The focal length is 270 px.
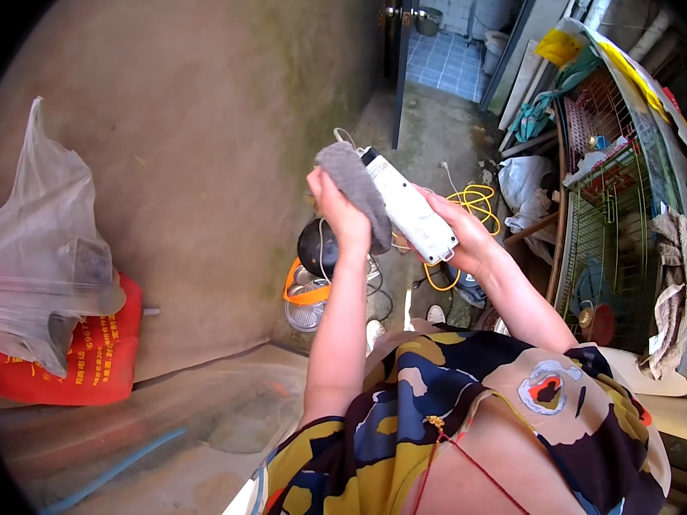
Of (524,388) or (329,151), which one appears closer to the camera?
(524,388)

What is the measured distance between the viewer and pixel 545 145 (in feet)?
4.235

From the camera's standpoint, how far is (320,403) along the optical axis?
0.315 m

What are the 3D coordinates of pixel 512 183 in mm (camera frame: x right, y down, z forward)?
(930, -422, 1208)

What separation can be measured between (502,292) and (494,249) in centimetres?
5.8

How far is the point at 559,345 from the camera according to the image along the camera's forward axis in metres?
0.248

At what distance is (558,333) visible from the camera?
25.5 centimetres

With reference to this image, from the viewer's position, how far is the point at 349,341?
35.7 cm

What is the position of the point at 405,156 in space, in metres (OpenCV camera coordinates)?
(0.359, -0.597, 1.443)

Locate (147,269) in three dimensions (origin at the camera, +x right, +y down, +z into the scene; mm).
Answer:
(-446, 20, 478)

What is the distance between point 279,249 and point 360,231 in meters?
0.849

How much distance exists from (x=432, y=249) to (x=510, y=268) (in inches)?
4.22

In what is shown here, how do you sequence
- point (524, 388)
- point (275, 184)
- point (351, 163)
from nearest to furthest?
point (524, 388)
point (351, 163)
point (275, 184)

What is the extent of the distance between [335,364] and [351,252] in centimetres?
15.8

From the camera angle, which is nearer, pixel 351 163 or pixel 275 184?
pixel 351 163

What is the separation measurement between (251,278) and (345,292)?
702 mm

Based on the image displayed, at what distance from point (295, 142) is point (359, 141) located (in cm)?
62.6

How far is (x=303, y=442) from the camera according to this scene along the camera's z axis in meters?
0.233

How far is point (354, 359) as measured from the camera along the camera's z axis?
14.10 inches

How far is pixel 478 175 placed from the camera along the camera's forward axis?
4.745 ft

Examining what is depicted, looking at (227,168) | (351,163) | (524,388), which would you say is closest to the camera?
(524,388)

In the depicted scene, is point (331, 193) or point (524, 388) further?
point (331, 193)

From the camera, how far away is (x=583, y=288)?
0.578 meters
